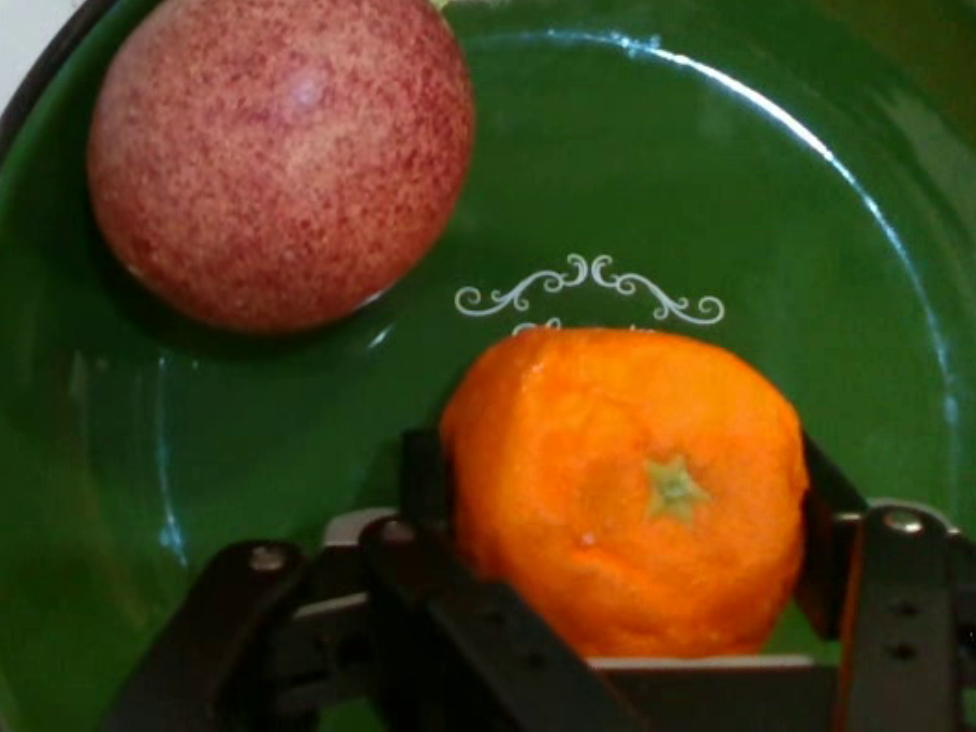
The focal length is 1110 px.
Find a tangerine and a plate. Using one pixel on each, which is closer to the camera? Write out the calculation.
Tangerine: at (636, 492), depth ≈ 15.0 cm
Plate: at (731, 121), depth ≈ 23.5 cm
Comparison: 15.0 < 23.5
Closer to the camera: tangerine
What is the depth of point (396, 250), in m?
0.184
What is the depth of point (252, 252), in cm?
17.3
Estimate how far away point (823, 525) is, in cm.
14.8
